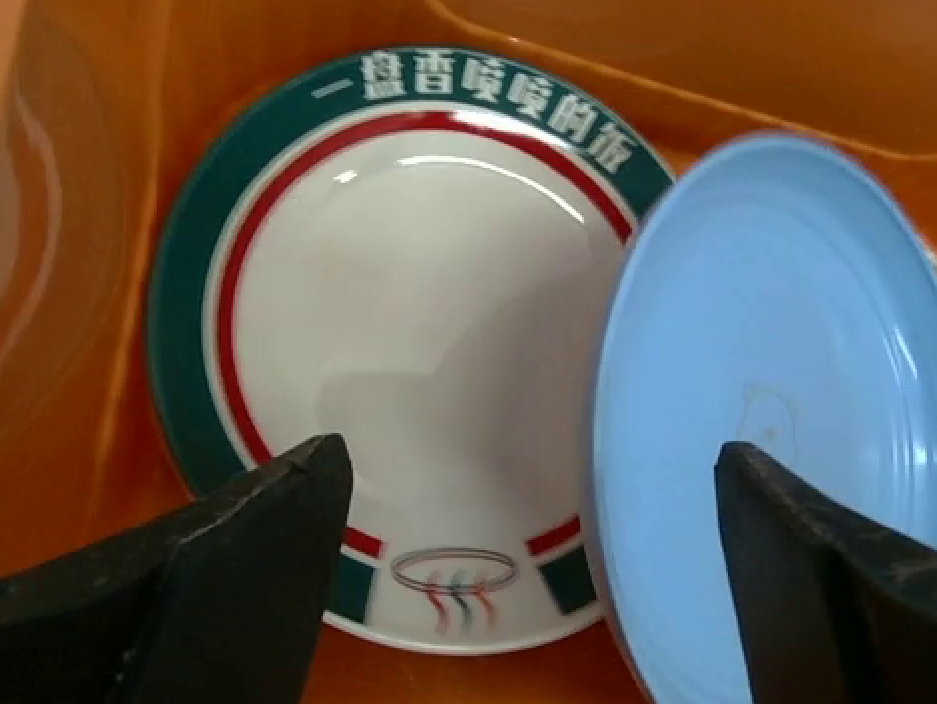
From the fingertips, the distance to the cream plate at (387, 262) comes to 13 cm.
